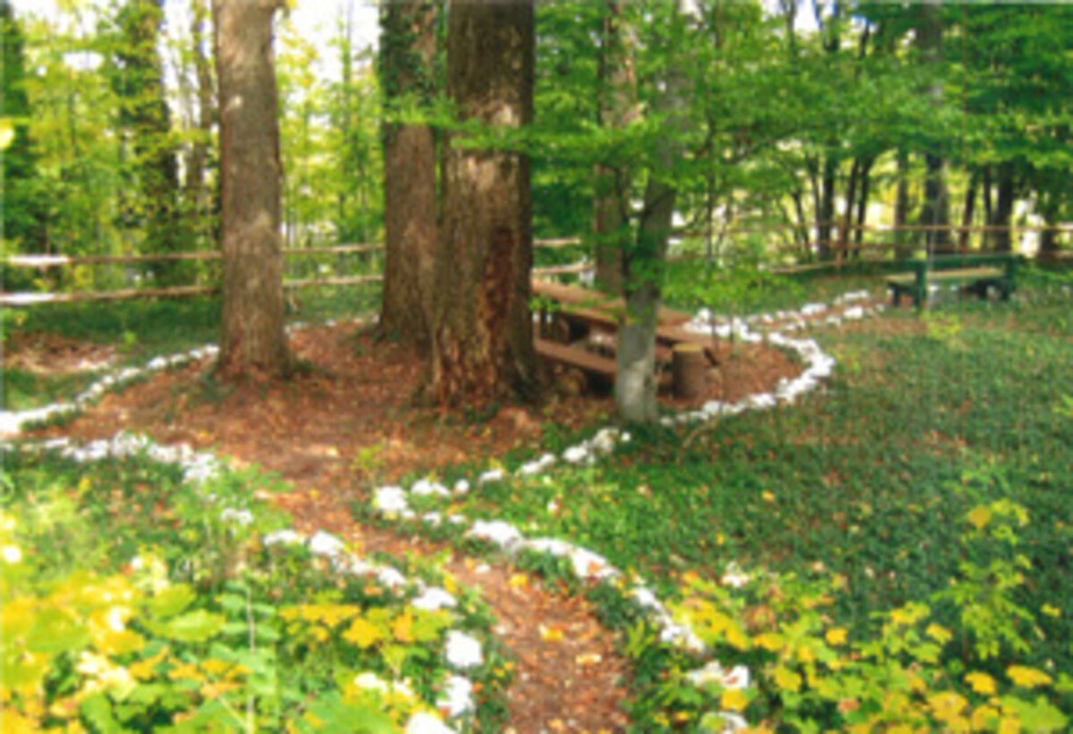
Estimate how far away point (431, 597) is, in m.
3.631
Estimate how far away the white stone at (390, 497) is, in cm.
525.8
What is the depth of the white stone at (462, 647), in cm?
333.2
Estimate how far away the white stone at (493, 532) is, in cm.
476.6
